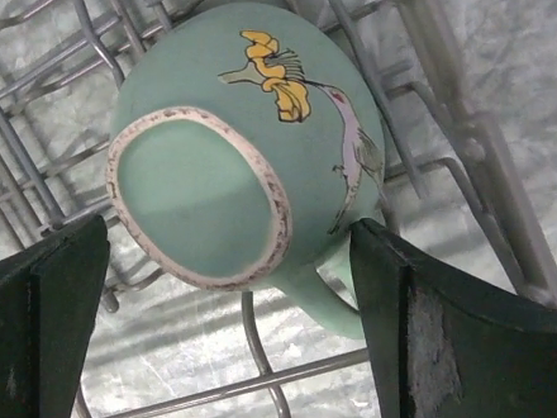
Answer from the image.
(1) the mint green mug, width
Reply in plain English.
Solution: I'd put it at 74 millimetres.
